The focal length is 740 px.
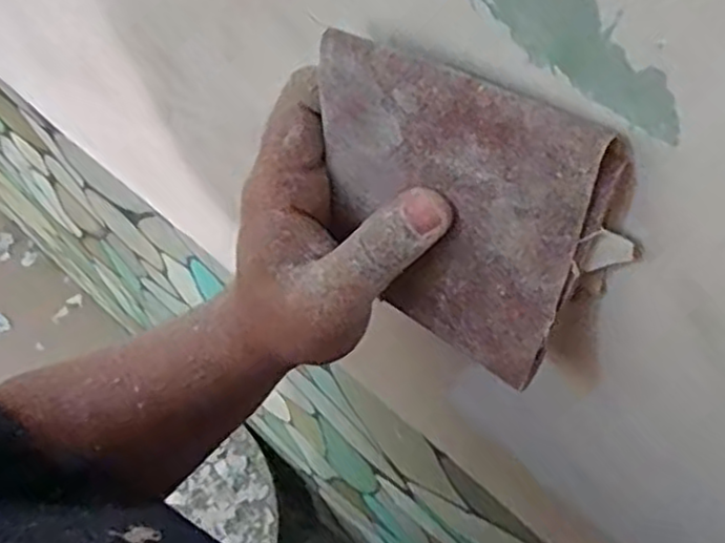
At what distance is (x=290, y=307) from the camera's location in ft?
0.91

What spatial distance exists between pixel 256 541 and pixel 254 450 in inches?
5.69

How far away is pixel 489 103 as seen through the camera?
0.718ft

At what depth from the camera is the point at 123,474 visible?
1.217 feet

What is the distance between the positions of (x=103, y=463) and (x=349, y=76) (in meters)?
0.23

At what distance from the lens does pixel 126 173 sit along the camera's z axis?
26.30 inches

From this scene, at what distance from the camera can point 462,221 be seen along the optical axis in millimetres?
264

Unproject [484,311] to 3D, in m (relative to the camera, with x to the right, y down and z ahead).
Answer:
(0.047, 0.015, 0.282)

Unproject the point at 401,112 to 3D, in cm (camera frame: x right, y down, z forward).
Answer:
(1.3, -5.2, 24.2)

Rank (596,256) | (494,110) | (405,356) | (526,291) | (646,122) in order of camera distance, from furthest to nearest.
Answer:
(405,356) > (526,291) > (596,256) > (494,110) > (646,122)

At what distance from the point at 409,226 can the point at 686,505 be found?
201 millimetres

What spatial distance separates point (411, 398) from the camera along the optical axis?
605mm

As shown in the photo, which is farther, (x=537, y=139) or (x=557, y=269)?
(x=557, y=269)

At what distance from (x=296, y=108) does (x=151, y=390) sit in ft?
0.57

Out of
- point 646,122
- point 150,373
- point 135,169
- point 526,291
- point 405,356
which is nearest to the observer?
point 646,122

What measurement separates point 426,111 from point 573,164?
0.168ft

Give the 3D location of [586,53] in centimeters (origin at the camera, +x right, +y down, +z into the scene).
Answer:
(5.9, -5.7, 19.4)

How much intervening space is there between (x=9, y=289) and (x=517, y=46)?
1.87 meters

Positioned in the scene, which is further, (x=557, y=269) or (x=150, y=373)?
(x=150, y=373)

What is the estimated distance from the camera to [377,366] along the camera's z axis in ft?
1.99

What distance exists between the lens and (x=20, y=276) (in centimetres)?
184.1

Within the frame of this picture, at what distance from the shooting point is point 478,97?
0.22 m

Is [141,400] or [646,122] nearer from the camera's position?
[646,122]
